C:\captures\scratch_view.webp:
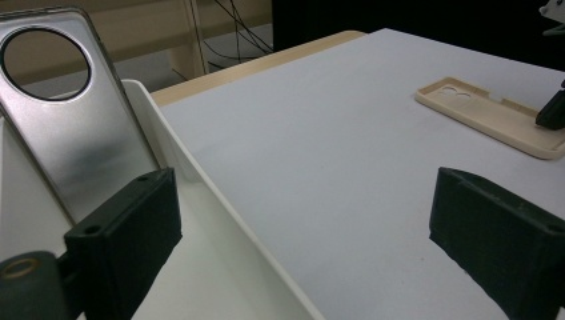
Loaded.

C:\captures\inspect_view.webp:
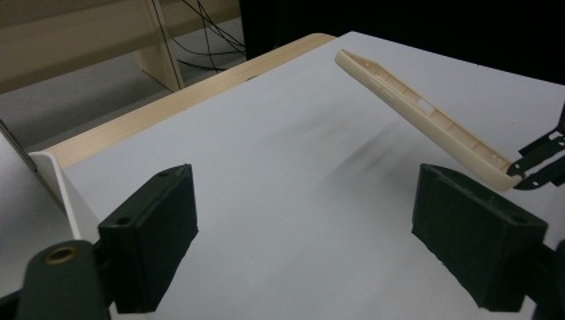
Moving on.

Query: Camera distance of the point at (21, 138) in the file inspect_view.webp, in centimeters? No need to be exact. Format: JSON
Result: {"value_cm": 158}
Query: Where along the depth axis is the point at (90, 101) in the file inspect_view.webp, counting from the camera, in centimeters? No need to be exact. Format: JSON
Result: {"value_cm": 182}
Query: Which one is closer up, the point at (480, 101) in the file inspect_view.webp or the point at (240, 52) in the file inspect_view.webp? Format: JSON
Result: {"value": "point at (480, 101) in the file inspect_view.webp"}
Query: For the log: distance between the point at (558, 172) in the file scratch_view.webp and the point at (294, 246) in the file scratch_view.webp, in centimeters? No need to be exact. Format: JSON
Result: {"value_cm": 28}
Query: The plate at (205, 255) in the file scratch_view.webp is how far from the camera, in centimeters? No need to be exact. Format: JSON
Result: {"value_cm": 22}
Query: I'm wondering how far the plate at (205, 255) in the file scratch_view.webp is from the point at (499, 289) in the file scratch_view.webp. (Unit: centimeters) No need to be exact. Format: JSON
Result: {"value_cm": 19}
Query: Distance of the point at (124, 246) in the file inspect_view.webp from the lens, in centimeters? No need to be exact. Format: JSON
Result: {"value_cm": 6}
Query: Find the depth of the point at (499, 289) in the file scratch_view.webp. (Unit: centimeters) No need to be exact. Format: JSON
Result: {"value_cm": 7}
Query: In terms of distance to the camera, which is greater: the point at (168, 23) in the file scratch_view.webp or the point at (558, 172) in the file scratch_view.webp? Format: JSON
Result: {"value": "point at (168, 23) in the file scratch_view.webp"}
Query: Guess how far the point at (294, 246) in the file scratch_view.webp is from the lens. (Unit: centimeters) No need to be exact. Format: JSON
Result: {"value_cm": 23}
